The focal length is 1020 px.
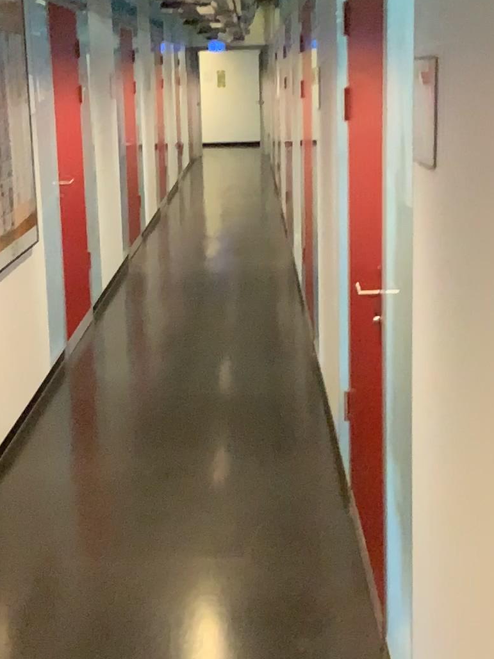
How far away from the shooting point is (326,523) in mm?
3892

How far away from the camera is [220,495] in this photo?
163 inches

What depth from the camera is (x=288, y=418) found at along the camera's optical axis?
196 inches

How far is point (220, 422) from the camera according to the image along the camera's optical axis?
4915 mm

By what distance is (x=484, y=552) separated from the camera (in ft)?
5.36

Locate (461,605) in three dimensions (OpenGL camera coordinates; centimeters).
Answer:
(37, -48, -182)

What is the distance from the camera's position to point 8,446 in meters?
4.66

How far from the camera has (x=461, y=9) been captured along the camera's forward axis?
163 cm

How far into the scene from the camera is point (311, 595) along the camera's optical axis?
11.1 feet

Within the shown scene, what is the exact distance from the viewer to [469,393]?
170cm

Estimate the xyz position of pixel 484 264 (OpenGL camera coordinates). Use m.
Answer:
(0.36, 0.10, -1.56)
